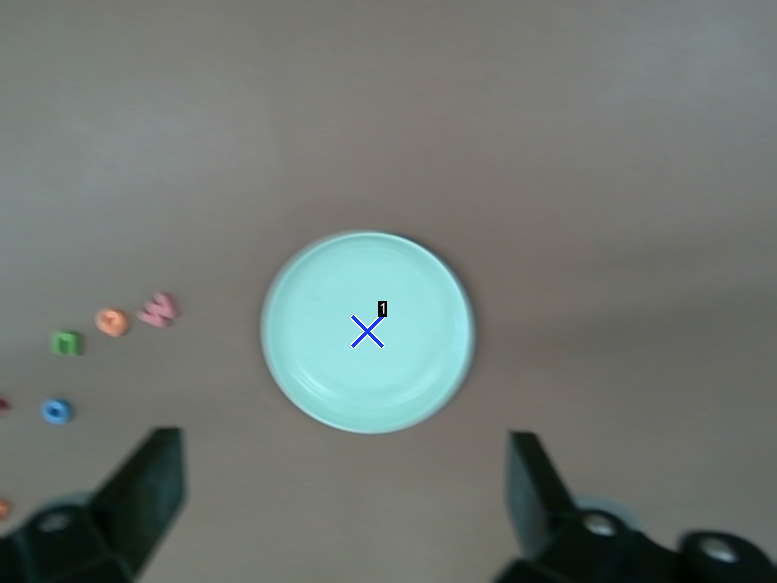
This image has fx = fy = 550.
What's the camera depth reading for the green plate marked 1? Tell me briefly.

The camera is separated from the green plate marked 1 by 54.6cm.

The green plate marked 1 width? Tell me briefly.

The width of the green plate marked 1 is 20.0cm.

